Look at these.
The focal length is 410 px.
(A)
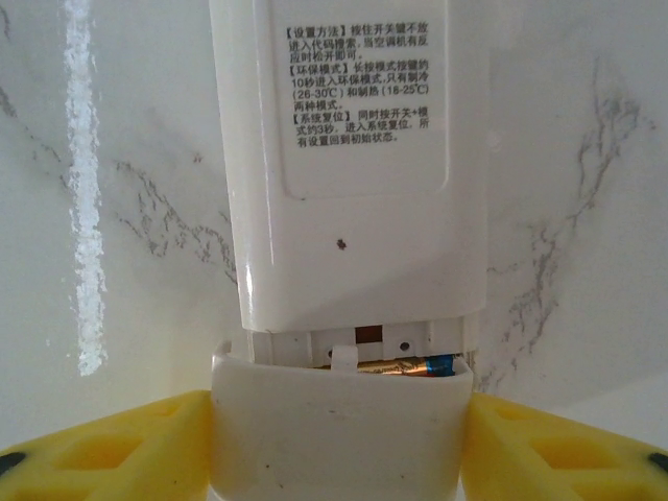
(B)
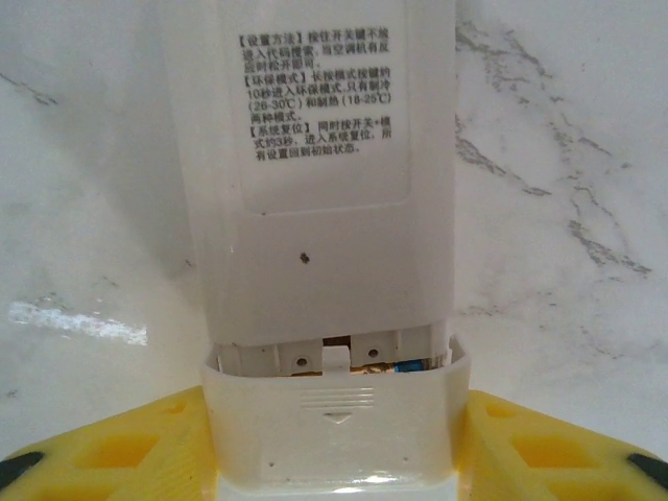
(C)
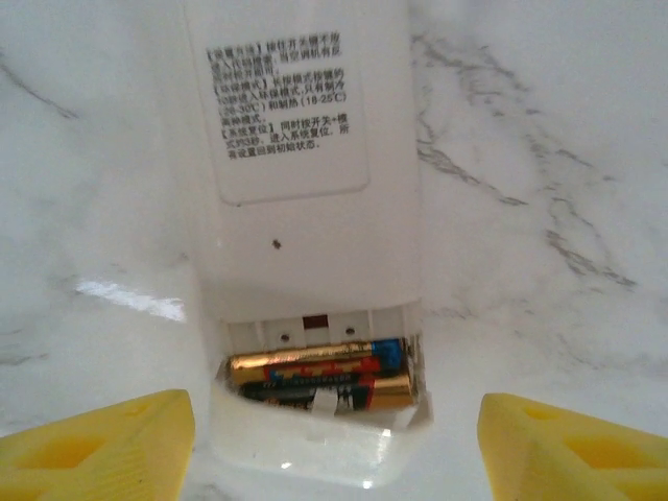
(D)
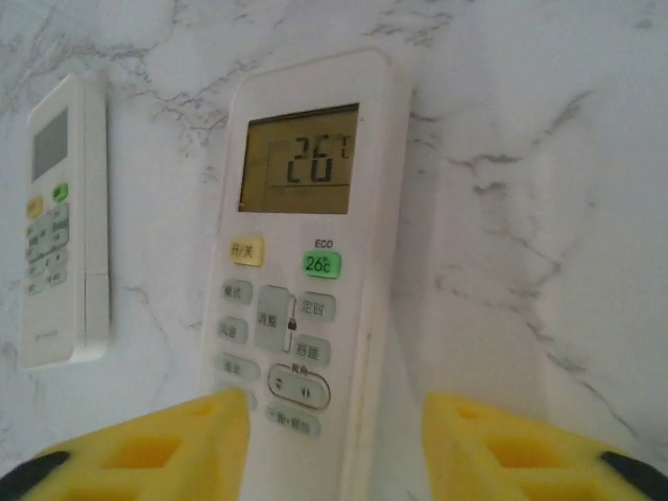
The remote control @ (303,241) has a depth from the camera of 10.3 cm.
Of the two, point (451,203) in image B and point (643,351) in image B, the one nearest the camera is point (451,203) in image B.
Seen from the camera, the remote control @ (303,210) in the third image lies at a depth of 8.6 cm.
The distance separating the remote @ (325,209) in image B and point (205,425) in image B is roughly 4.7 cm.
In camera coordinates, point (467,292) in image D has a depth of 9.5 cm.
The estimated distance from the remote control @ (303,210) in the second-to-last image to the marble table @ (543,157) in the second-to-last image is 6.2 cm.
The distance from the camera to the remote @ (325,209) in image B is 7.3 cm.
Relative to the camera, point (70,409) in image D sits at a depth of 19.0 cm.
